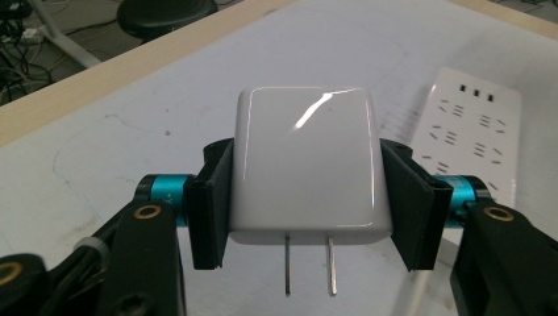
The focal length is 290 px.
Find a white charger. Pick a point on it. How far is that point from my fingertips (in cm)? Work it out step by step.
Where the fingertips would meet: at (305, 174), depth ~ 11.2 cm
White charger: at (308, 196), depth ~ 9.3 cm
Forward = object depth - fingertip depth = 9.3 - 11.2 = -1.9 cm
Right of the fingertips ~ -0.1 cm
Down from the fingertips ~ 0.6 cm
Straight-line distance = sqrt(forward**2 + right**2 + down**2) = sqrt((-1.9)**2 + (-0.1)**2 + 0.6**2) = 2.0 cm
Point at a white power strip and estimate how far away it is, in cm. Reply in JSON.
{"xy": [466, 138], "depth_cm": 26.8}
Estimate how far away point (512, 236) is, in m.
0.064
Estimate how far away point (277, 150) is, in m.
0.100
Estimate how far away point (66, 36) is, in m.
1.884
